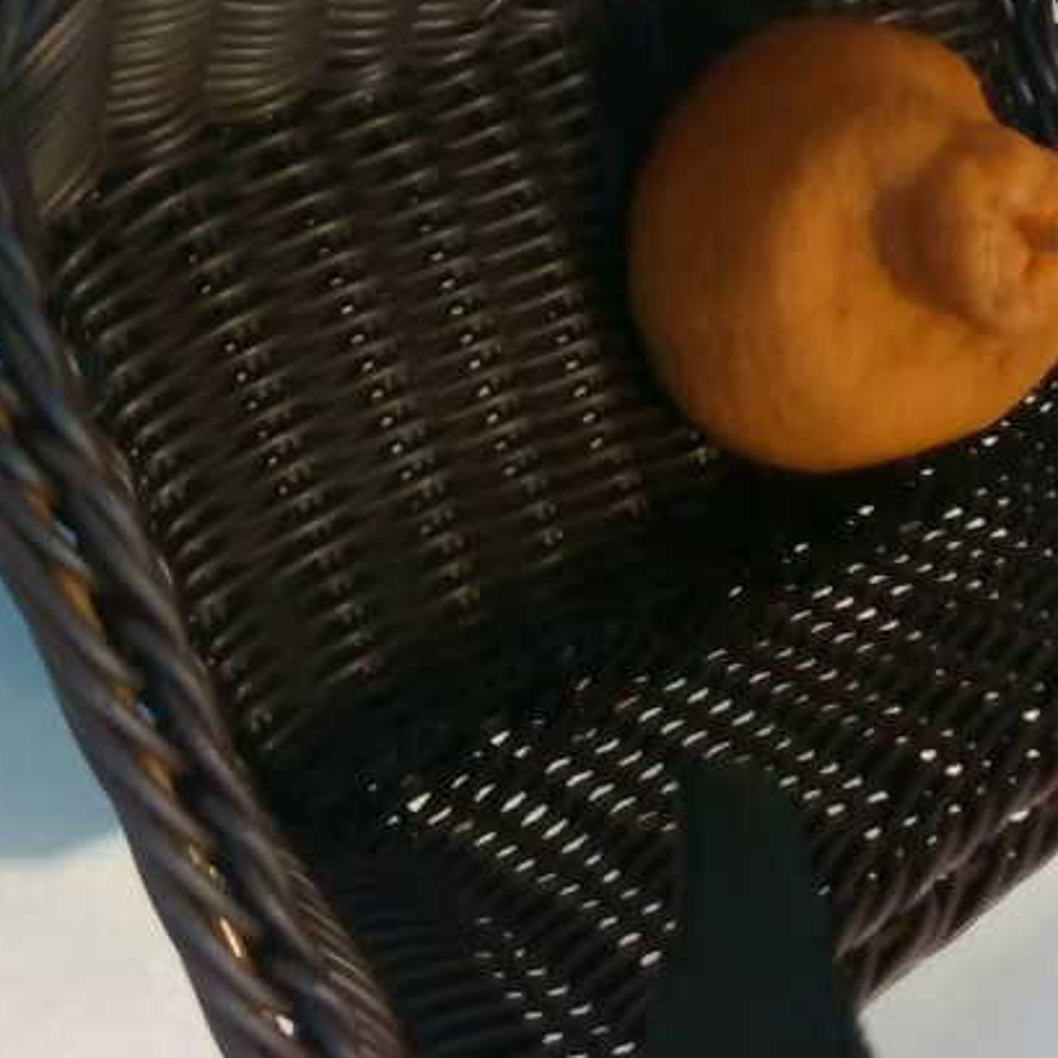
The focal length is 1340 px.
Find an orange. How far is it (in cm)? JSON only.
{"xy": [854, 245], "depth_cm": 17.4}
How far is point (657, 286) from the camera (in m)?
0.187
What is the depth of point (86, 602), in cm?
12.2
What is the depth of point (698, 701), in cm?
19.4
